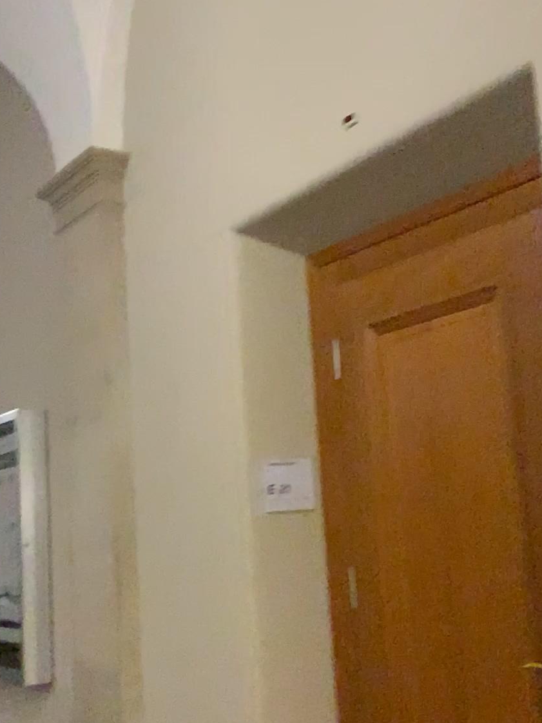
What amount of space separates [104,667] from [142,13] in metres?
3.04

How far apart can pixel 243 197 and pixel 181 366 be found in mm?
803

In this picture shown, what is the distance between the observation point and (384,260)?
3.83m

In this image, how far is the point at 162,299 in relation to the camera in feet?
15.0

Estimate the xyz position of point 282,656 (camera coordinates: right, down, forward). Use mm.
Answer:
(45, 1122, 3880)

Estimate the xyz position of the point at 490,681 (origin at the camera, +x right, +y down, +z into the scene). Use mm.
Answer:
(699, 1017, 3263)

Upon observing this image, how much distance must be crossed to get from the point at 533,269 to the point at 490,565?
3.09 feet

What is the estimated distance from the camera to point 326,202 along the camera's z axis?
3.77 m

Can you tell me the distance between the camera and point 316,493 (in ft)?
13.2

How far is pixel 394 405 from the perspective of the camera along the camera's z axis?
3.72 metres

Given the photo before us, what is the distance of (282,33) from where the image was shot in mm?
3853

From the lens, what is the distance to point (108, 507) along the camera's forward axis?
15.9ft

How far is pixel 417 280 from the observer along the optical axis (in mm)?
3654

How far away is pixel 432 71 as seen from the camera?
316 centimetres

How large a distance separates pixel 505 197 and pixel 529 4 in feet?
2.17

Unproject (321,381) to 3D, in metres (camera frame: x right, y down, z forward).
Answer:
(0.20, 0.08, 4.07)
